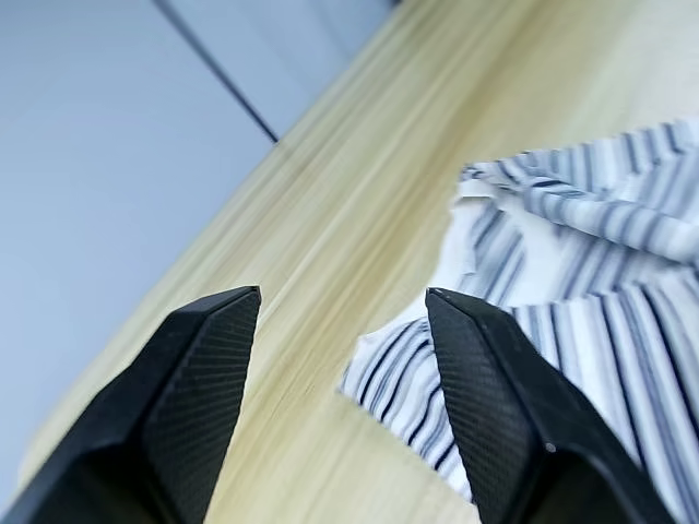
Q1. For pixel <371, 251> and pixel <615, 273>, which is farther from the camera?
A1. Pixel <371, 251>.

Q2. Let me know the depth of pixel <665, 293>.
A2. 173 millimetres.

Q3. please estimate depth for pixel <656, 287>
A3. 177 millimetres.

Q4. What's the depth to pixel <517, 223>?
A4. 259 millimetres.

